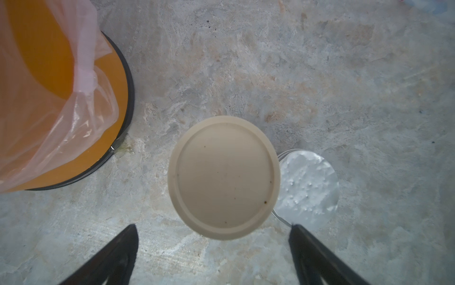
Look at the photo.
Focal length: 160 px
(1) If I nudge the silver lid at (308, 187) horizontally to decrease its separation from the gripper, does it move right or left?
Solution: left
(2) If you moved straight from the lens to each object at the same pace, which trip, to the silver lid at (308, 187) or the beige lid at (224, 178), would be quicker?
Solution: the beige lid
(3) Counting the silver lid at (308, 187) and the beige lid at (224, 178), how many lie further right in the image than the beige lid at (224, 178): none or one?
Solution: one
